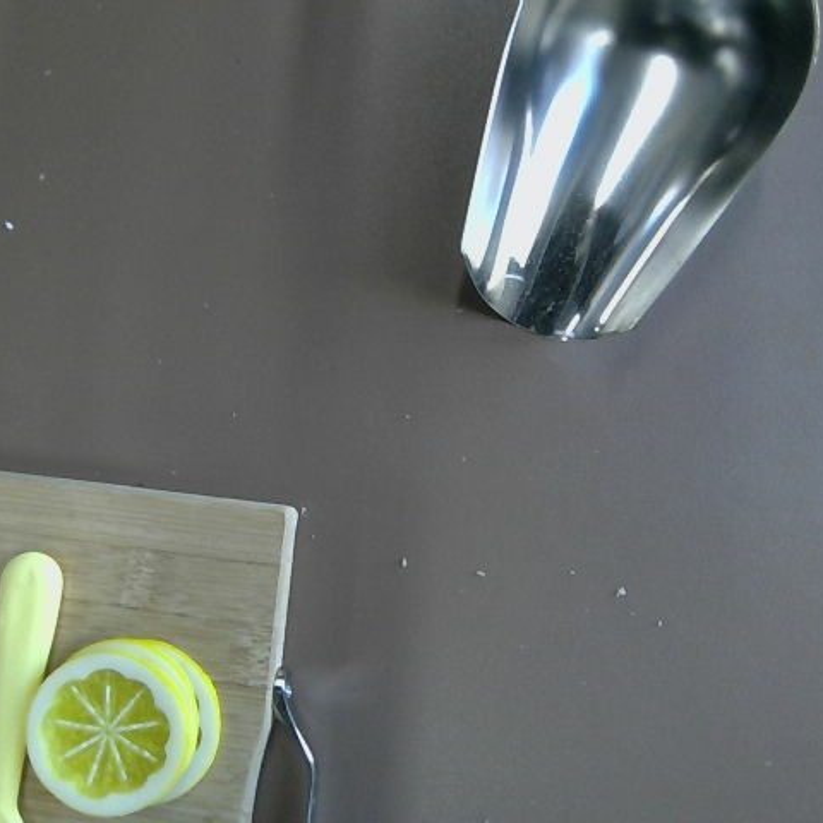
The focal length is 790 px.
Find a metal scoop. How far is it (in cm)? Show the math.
Position in the image: (636, 110)
Endpoints: (488, 125), (740, 181)
Span in pixels = sqrt((740 - 488)^2 + (181 - 125)^2) = 258 px
Actual span ≈ 8.8 cm
Distance from the camera = focal length * actual span / span in pixels = 790 * 8.8 / 258 = 26.9 cm
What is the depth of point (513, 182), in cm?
27.9
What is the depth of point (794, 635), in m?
0.29
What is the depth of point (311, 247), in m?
0.31
